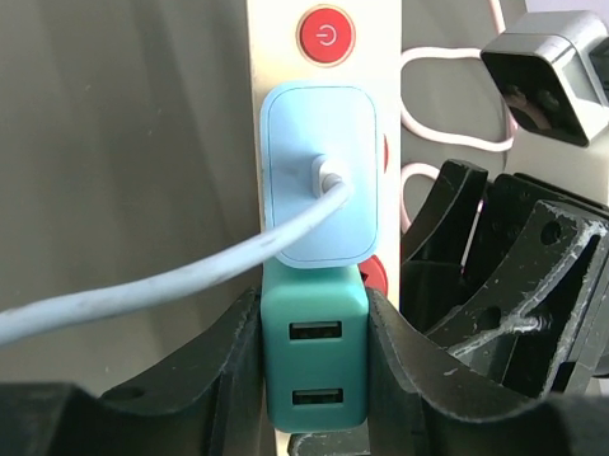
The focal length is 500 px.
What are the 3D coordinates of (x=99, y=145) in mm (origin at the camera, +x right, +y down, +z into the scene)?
(-78, -31, 190)

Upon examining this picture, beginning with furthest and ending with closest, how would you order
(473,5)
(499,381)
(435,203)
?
(473,5) → (435,203) → (499,381)

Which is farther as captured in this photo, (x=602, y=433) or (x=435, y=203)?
(x=435, y=203)

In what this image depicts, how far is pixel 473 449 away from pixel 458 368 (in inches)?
1.59

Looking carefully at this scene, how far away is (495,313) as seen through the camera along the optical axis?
0.519 ft

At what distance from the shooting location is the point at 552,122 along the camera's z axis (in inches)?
7.05

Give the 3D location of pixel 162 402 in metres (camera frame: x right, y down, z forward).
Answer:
(-0.020, 0.024, 0.068)

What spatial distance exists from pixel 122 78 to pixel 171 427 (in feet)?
0.581

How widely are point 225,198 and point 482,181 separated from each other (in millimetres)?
112

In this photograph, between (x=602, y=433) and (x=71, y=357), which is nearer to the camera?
(x=602, y=433)

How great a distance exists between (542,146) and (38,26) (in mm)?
194

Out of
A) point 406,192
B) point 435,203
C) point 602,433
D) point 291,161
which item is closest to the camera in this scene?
point 602,433

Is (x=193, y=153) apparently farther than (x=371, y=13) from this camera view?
Yes

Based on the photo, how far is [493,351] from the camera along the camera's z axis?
16.3 cm

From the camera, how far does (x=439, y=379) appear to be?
8.0 centimetres

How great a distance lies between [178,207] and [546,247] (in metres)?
0.141

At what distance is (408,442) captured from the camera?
0.068 metres

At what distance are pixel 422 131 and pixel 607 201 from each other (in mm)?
185

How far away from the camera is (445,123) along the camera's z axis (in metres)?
0.368

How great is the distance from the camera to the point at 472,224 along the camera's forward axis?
207 millimetres

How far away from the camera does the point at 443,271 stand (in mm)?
206

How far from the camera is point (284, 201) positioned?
0.387 feet

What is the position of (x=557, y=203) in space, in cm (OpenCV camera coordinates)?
(8.3, -0.8, 16.1)
